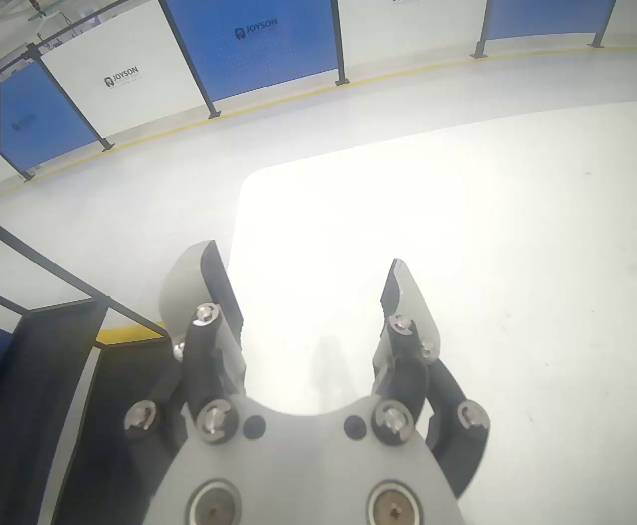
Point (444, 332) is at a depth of 0.222 metres.
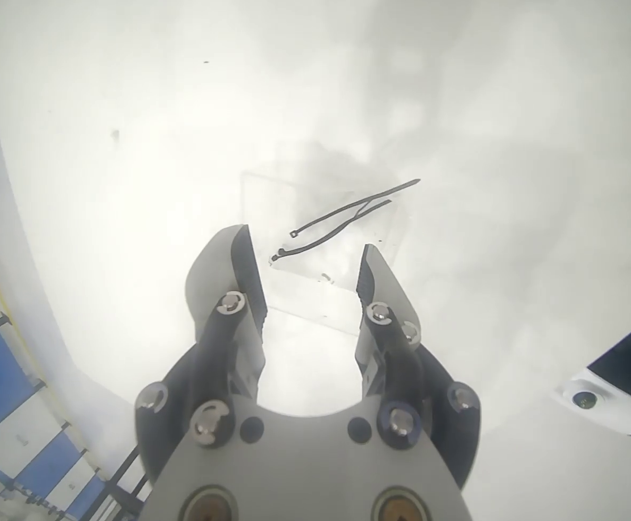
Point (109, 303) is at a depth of 0.319 metres.
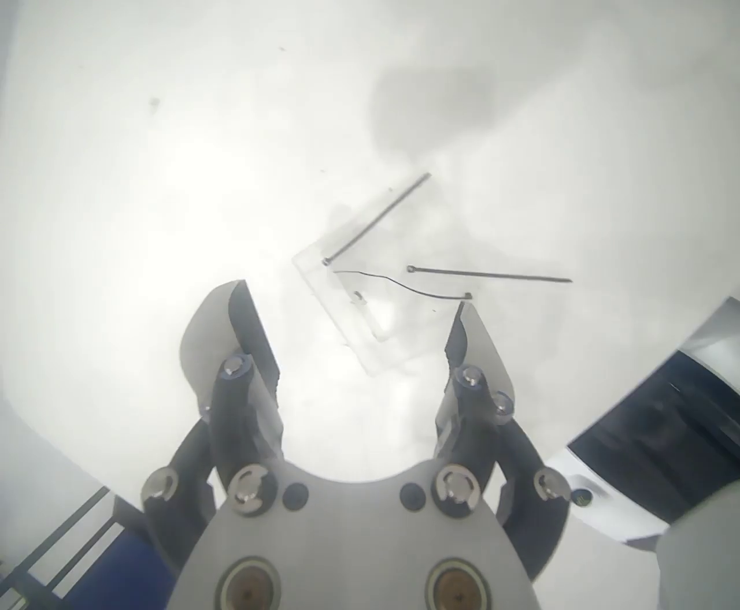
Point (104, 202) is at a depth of 0.225 metres.
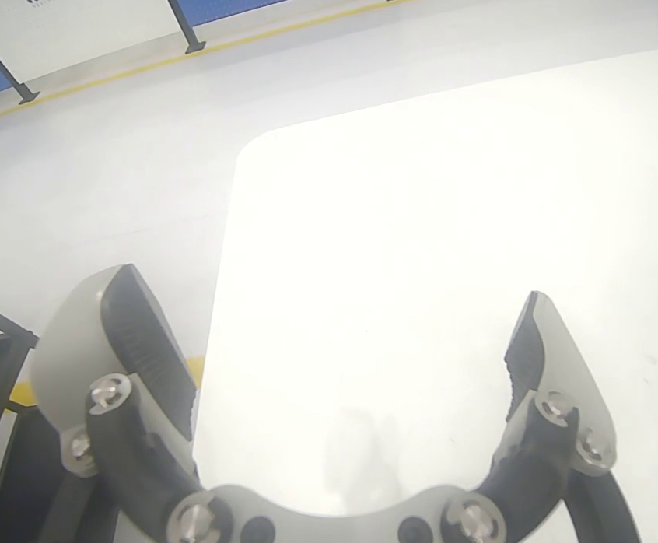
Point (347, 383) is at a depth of 0.247 metres.
